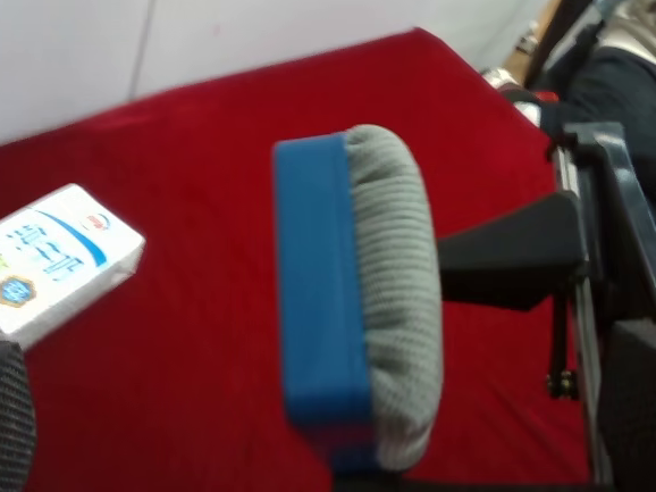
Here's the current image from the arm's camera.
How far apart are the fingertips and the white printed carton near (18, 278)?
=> approx. 33.0 cm
